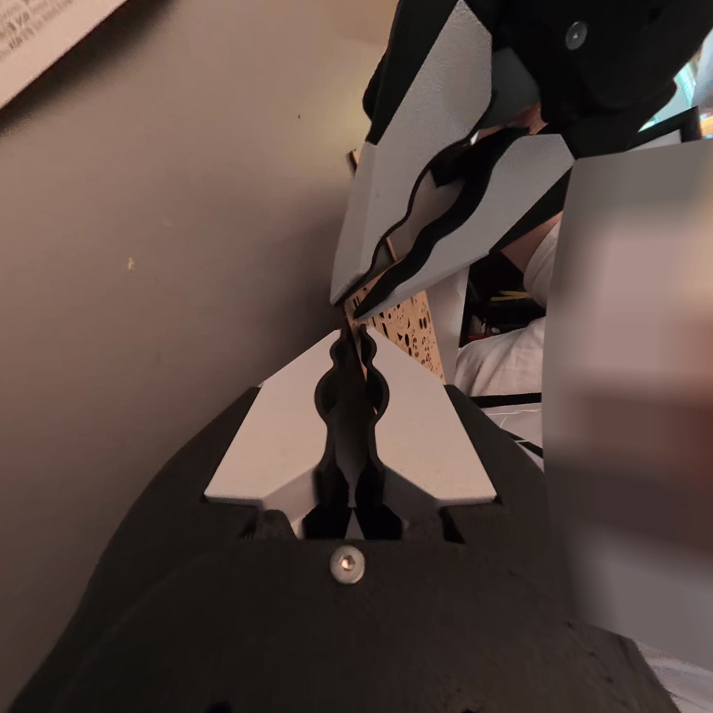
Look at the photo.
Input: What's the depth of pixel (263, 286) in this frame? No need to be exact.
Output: About 14cm from the camera.
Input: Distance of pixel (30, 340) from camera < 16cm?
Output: yes
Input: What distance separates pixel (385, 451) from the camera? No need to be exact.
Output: Its depth is about 7cm.
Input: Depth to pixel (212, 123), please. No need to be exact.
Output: 13cm, roughly.
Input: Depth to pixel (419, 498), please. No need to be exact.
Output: That's 6cm.
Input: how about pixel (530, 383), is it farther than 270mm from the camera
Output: yes
